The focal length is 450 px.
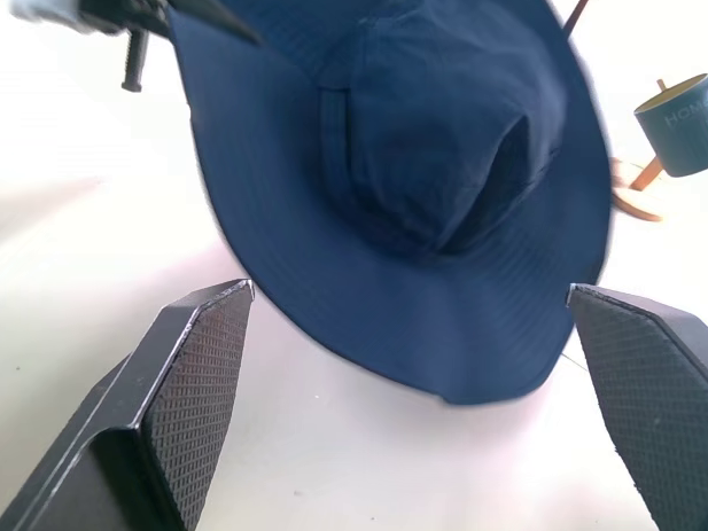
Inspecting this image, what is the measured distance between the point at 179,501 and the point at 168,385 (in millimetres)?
18

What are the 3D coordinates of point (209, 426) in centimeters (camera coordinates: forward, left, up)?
(7.6, 2.4, -2.7)

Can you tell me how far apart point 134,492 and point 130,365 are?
1.7 cm

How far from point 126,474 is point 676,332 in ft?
0.28

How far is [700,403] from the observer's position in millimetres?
64

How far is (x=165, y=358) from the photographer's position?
0.213 ft

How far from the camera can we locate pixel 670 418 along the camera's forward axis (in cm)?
7.0

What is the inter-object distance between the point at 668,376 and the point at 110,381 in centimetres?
8.5

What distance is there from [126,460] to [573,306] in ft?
0.31

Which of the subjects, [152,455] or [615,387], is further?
[615,387]

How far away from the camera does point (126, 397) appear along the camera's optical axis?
0.197ft

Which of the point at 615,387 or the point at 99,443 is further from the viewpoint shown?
the point at 615,387

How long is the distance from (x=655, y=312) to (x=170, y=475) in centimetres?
8.2

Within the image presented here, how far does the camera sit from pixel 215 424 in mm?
79

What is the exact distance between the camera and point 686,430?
6.7cm

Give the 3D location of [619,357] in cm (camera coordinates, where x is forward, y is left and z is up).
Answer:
(8.5, -5.0, -1.7)

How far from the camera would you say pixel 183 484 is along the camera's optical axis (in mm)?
66

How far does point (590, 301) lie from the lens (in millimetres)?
97

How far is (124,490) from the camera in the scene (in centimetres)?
5.9

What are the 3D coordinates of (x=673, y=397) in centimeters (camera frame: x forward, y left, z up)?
(7.0, -4.9, -2.0)
